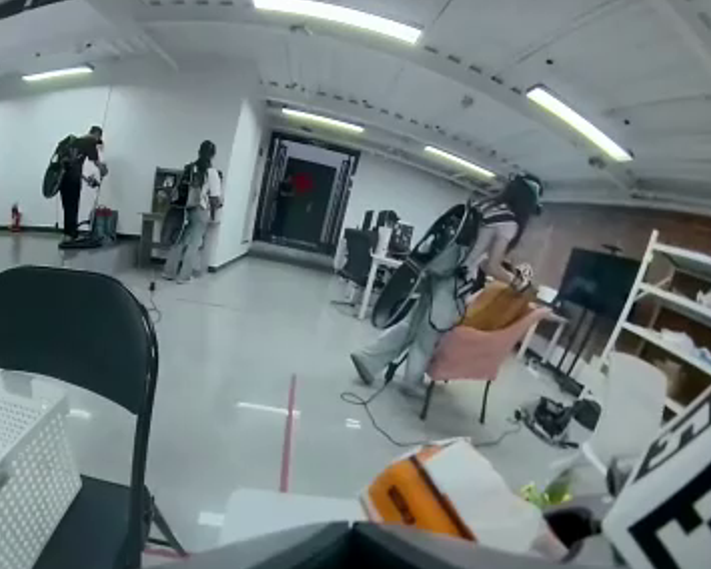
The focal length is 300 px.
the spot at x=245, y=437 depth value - 1.15 meters
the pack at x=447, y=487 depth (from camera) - 0.14 meters
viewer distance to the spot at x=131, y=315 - 0.40 meters
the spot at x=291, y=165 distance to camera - 5.44 meters
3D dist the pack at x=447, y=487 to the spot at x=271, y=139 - 6.11 meters
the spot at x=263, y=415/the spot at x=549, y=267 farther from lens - The spot at x=549, y=267
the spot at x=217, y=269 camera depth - 4.08 meters
